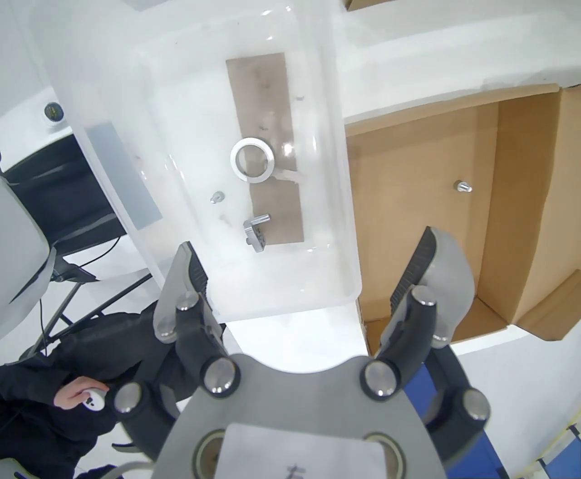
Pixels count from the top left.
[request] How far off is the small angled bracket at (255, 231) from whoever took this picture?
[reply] about 27.8 centimetres
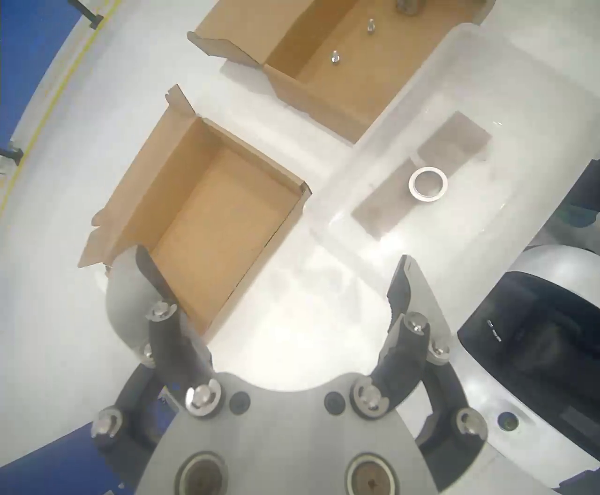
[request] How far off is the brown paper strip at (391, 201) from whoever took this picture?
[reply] about 32.6 centimetres
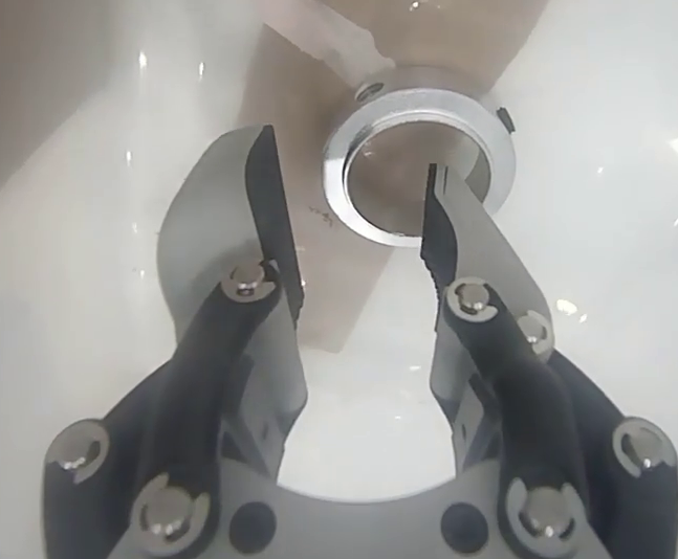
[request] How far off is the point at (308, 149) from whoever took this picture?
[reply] about 13.9 centimetres
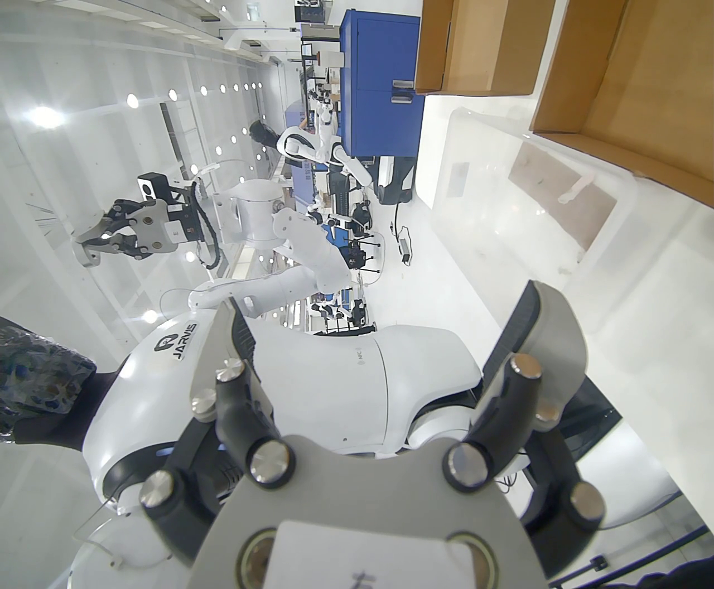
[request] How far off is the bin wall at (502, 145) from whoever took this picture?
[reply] about 42.5 centimetres
